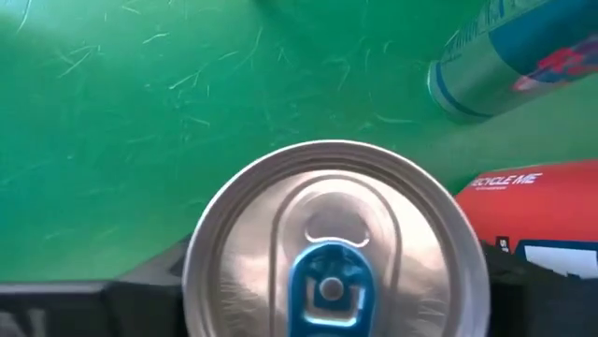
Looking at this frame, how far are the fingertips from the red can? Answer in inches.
around 3.2 in
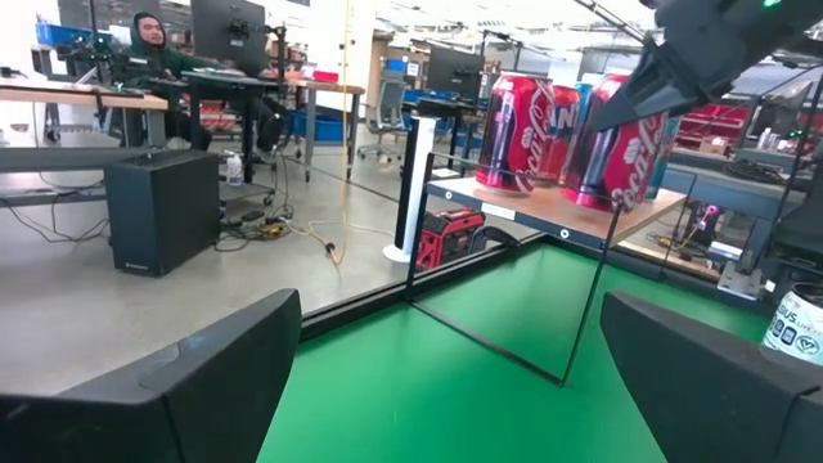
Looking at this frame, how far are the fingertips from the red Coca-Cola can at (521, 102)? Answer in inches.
around 13.8 in
